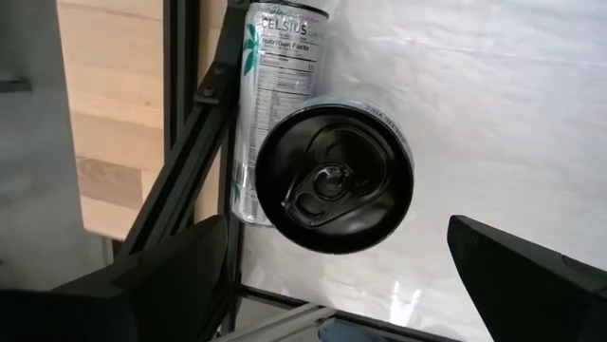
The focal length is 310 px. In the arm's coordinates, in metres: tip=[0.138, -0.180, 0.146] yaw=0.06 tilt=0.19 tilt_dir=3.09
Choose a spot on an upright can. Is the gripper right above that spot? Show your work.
Upright can: pixel (332, 176)
Where the gripper would land: (335, 224)
Offset right in the image ≈ -0.001 m
Offset up in the image ≈ 0.019 m
Image right, in the arm's axes = (cos(yaw), sin(yaw)) = (cos(0.06), sin(0.06)) = (0.998, 0.060)
Image up, in the arm's axes = (-sin(yaw), cos(yaw)) = (-0.060, 0.998)
Move = offset right × image right + offset up × image up = -0.001 × (0.998, 0.060) + 0.019 × (-0.060, 0.998) = (-0.002, 0.019) m
Goal = tip + move = (0.138, -0.180) + (-0.002, 0.019) = (0.136, -0.161) m
Length of the move = √((-0.002)² + 0.019²) = 0.019 m
Lined up (within 0.02 m)? 0.019 < 0.02, so yes
